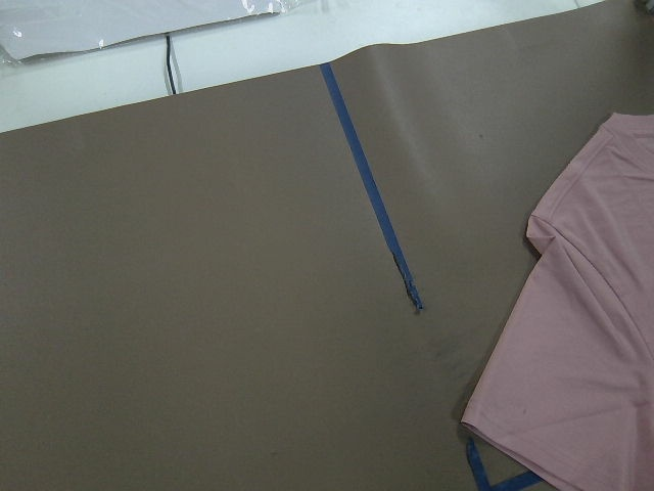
Between pixel x=72, y=366 and pixel x=42, y=48, the nearer to the camera turns out to be pixel x=72, y=366.
From the viewpoint of this photo, pixel x=366, y=72 is 46.2 cm away.
Measured point to point, pixel x=621, y=281 and pixel x=366, y=72 are 30.2 cm apart.
Seen from the camera, of pixel x=42, y=360 and pixel x=621, y=281 the further one is pixel x=621, y=281.
Measured from the camera, pixel x=631, y=476 is 36.8 cm away.
In the real scene, pixel x=42, y=48 and pixel x=72, y=366 are separated by 39.5 cm, point to point.
Pixel x=272, y=431 lies at a distance from pixel x=631, y=476 of about 28.1 cm.
The estimated depth of pixel x=272, y=431 from the camera is 35.7 cm.
